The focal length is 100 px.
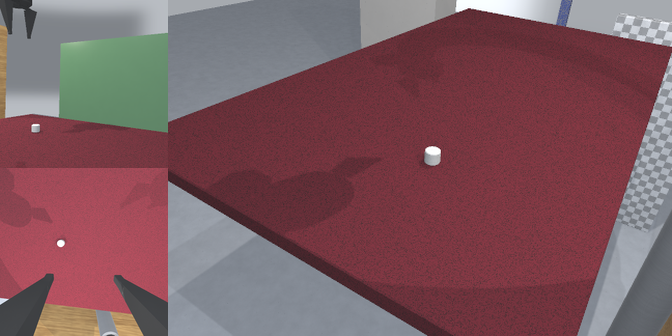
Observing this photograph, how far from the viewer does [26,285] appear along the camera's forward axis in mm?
439

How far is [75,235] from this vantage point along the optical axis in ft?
1.31

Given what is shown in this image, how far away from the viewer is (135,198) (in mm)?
377

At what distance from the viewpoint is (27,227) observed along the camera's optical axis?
386 mm

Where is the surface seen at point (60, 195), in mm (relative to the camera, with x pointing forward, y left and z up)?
(366, 88, 209)

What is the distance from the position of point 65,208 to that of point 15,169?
0.699 ft

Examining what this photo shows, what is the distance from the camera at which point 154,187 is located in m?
0.37

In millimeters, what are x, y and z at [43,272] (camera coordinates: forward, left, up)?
(428, 174, -88)

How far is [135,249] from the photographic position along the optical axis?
0.42 metres

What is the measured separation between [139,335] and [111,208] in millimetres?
745

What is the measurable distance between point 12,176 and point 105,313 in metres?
0.77

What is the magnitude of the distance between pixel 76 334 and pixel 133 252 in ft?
1.77

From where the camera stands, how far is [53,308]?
710 millimetres

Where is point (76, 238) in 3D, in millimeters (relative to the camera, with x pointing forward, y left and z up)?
(402, 29, 53)

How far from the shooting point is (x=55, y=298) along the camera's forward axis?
1.501ft

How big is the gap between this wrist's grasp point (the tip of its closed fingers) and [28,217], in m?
0.38

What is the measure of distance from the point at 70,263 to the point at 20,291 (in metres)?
0.27

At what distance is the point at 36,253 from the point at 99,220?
0.29 m

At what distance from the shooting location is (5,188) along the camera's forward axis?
355mm
